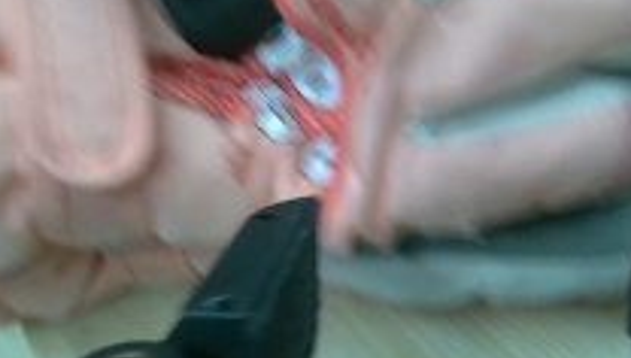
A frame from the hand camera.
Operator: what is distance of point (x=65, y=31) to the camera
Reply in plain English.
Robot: It's about 15.5 centimeters away.
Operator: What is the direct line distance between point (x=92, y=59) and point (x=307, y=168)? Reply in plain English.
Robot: Around 5.3 centimeters, point to point.
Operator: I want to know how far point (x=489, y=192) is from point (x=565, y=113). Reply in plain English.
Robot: Estimated: 2.4 centimeters.
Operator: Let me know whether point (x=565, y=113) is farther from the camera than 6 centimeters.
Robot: Yes
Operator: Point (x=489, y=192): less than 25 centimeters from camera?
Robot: Yes
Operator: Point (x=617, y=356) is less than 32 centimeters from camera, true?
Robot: Yes
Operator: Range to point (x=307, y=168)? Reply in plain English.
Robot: Somewhere near 15.7 centimeters.
